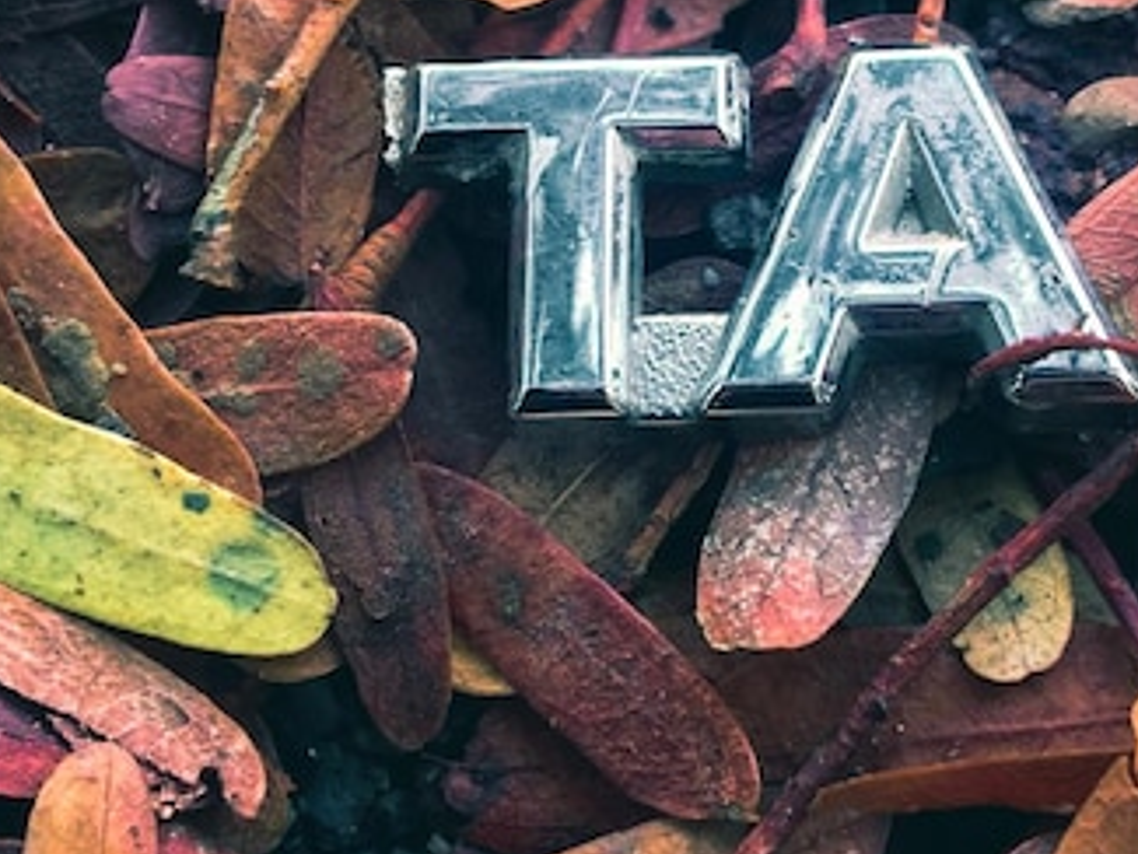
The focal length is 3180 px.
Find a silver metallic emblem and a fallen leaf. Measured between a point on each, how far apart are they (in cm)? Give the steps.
Silver metallic emblem: pixel (824, 257), depth: about 23.9 cm
Fallen leaf: pixel (68, 516), depth: about 23.1 cm
Offset in the image plane: about 5.8 cm
Depth offset = 23.9 - 23.1 = 0.8 cm
Distance = sqrt(offset in the image plane^2 + depth offset^2) = sqrt(5.8^2 + 0.8^2) = 5.9 cm
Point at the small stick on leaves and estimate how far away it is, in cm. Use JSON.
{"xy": [1111, 484], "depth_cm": 23.2}
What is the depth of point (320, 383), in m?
0.237
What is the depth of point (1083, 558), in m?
0.238
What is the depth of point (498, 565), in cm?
23.6
